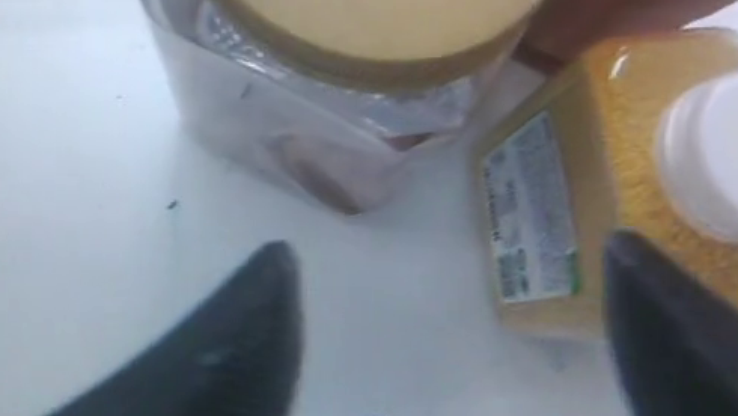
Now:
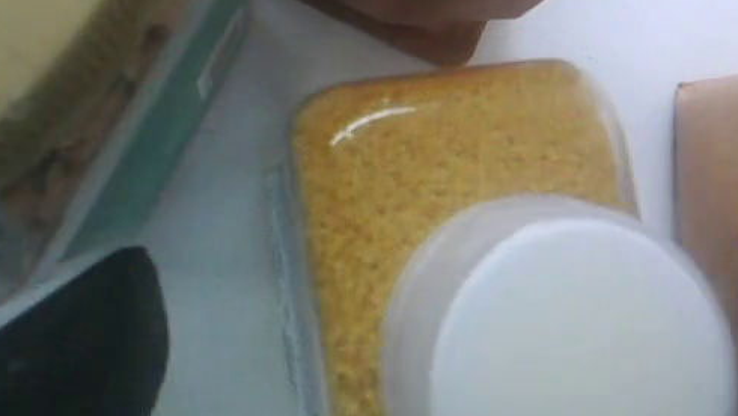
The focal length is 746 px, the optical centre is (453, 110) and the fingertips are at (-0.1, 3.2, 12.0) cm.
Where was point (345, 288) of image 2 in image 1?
[623, 137]
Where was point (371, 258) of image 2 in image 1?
[635, 122]
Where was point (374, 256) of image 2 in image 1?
[637, 121]
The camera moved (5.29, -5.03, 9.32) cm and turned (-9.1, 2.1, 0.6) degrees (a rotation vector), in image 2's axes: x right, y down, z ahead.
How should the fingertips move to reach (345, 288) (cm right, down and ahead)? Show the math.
Match in image 1: (623, 137)
Lens distortion: small
With the camera's turn undone = (623, 137) rotated by (9.1, -2.1, -0.6) degrees = (595, 17)
Disparity in y = 17 - 288 = -271 px
Pixels from centre = 17 - 110 = -93 px
Depth = (focal length · move down - pixels from centre · move ahead) / disparity = (746 · (-5.03) - (-93) · 9.32) / (-271) = (-3752.38 - (-866.76)) / (-271) = -2885.62 / (-271) = 10.6 cm
Right of the camera = (x - centre x) · depth / focal length = (345 - 453) · 10.6 / 746 = -1.5 cm
Down from the camera = (y - centre y) · depth / focal length = (288 - 110) · 10.6 / 746 = 2.5 cm
Offset = (right, down, depth) - fingertips = (-1.5, 2.5, 10.6) - (-0.1, 3.2, 12.0) = (-1.4, -0.7, -1.4) cm
If I closed now, would that point be between the fingertips? maybe
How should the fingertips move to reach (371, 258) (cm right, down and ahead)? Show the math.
Match in image 1: (635, 122)
Lens distortion: small
With the camera's turn undone = (635, 122) rotated by (9.1, -2.1, -0.6) degrees = (607, 1)
Disparity in y = 1 - 258 = -257 px
Pixels from centre = 1 - 110 = -109 px
Depth = (focal length · move down - pixels from centre · move ahead) / disparity = (746 · (-5.03) - (-109) · 9.32) / (-257) = (-3752.38 - (-1015.88)) / (-257) = -2736.5 / (-257) = 10.6 cm
Right of the camera = (x - centre x) · depth / focal length = (371 - 453) · 10.6 / 746 = -1.2 cm
Down from the camera = (y - centre y) · depth / focal length = (258 - 110) · 10.6 / 746 = 2.1 cm
Offset = (right, down, depth) - fingertips = (-1.2, 2.1, 10.6) - (-0.1, 3.2, 12.0) = (-1.1, -1.1, -1.4) cm
If I closed now, would that point be between the fingertips? maybe
